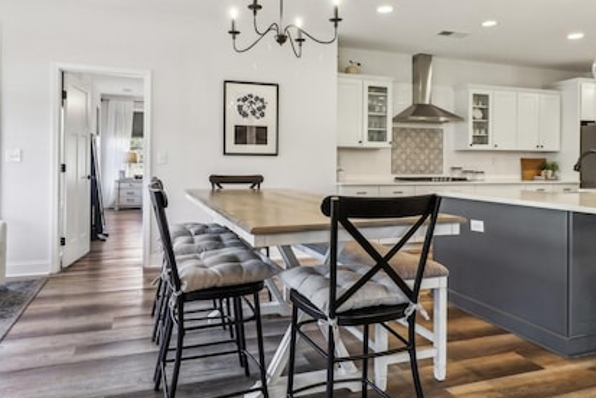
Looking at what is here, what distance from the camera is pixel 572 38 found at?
5096 mm

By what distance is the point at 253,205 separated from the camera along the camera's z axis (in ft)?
7.66

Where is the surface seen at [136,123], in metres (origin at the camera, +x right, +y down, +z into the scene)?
(-3.79, -1.80, 10.33)

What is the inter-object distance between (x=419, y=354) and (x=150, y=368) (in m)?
1.39

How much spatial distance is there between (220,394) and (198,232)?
3.14 ft

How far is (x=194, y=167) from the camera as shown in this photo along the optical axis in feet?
15.2

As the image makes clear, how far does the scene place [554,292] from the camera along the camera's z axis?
266 cm

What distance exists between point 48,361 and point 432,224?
217 cm

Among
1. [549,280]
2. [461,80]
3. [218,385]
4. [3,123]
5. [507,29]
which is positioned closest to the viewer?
[218,385]

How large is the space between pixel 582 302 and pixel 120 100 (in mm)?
9412

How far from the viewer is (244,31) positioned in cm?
466

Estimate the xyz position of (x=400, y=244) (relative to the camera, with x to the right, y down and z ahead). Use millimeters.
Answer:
(361, 156, 1578)

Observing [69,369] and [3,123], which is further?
[3,123]

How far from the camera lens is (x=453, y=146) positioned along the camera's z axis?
21.0ft

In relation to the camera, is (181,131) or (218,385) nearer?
(218,385)

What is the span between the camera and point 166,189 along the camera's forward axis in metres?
4.57

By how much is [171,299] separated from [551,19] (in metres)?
4.62

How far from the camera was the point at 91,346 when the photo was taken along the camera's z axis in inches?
105

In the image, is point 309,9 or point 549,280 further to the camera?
point 309,9

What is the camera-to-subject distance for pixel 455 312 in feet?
11.1

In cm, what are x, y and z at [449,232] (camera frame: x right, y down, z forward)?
(63, 14, 186)

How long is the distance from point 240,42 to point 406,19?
70.0 inches

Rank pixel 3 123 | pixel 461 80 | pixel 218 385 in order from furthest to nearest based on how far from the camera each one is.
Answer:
pixel 461 80 → pixel 3 123 → pixel 218 385
